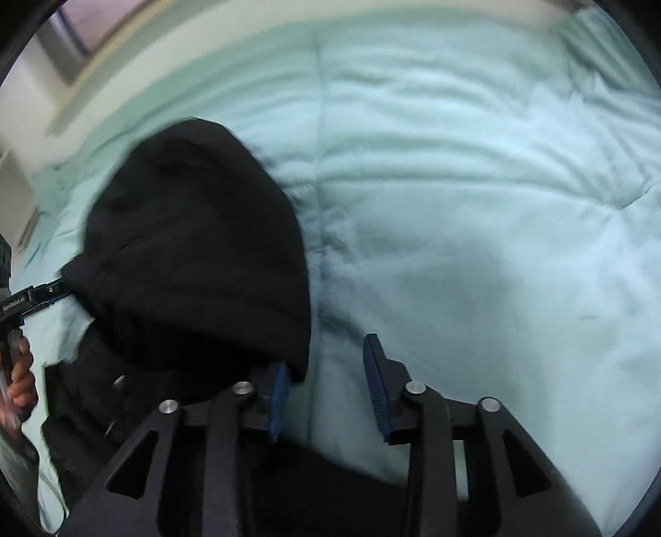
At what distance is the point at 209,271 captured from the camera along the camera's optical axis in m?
0.12

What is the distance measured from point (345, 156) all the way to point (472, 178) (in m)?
0.08

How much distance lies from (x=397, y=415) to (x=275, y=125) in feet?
0.71

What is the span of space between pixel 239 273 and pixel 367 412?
0.09 metres

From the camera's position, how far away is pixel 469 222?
0.389 ft

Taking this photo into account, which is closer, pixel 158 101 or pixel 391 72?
pixel 391 72

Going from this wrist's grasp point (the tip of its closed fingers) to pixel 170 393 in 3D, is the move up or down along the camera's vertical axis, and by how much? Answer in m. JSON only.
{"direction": "down", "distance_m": 0.028}

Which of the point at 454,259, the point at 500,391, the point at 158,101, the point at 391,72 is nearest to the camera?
the point at 500,391

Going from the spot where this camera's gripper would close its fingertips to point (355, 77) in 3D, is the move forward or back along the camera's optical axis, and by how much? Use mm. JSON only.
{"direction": "forward", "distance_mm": 57}

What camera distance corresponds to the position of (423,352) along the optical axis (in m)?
0.10

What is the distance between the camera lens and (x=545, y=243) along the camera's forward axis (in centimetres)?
10.2

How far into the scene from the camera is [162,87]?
302mm

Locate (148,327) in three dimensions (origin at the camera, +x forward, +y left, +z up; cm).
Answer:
(11.8, 10.5, -3.1)

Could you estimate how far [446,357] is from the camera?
0.327 feet

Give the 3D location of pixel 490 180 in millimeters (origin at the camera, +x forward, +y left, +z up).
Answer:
(123, -97, 57)

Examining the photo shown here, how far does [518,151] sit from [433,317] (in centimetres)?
13.6

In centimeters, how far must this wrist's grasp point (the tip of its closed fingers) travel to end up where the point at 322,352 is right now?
0.9

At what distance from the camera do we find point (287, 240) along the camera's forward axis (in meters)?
0.13

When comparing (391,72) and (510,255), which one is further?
(391,72)

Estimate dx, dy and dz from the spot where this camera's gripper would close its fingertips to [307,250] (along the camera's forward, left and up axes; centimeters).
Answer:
(1.0, 1.3, 5.0)

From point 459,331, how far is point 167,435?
11.9 cm

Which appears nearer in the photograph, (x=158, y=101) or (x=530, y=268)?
(x=530, y=268)

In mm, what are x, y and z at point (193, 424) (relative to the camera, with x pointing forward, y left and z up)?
(62, 43, -47)

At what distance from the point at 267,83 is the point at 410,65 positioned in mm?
154

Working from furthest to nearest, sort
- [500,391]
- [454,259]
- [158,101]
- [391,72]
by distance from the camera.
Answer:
[158,101], [391,72], [454,259], [500,391]

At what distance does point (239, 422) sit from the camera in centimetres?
6.3

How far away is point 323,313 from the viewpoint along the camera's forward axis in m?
0.12
